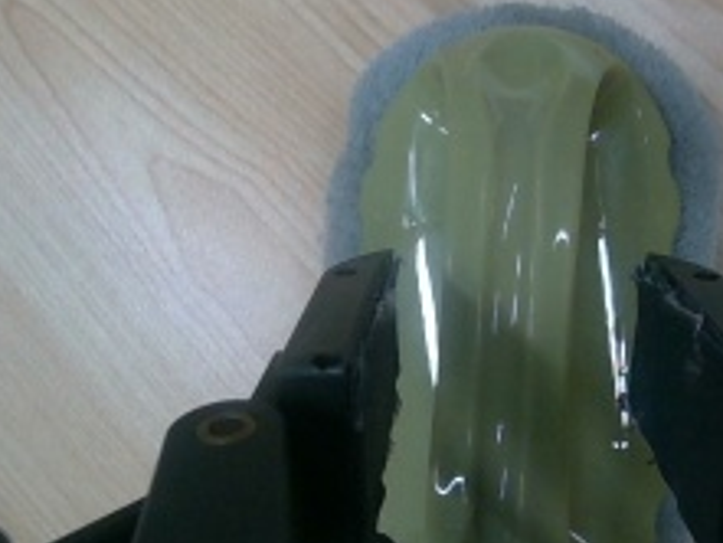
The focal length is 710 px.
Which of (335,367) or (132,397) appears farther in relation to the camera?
(132,397)

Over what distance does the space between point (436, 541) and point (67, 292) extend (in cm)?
11.3

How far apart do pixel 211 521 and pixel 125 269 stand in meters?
0.13

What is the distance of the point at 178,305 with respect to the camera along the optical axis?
0.583 ft

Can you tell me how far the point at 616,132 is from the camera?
0.398 feet

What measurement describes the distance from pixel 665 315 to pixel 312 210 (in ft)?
0.33

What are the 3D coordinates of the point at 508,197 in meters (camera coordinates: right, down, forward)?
(0.025, -0.013, 0.121)

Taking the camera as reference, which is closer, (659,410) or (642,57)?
(659,410)

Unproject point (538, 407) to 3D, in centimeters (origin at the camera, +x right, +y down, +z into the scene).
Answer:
(3.0, 2.3, 11.9)

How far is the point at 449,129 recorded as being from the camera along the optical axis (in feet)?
0.41

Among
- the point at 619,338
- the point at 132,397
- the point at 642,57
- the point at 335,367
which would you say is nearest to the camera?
the point at 335,367

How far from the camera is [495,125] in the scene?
12.2cm

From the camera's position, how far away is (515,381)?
0.12 metres

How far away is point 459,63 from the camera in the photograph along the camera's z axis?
127mm

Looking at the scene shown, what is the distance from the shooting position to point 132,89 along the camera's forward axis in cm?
18.5

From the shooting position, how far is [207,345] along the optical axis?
175mm

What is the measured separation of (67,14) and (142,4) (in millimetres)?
20

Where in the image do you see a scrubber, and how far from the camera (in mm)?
(515, 266), 120 mm
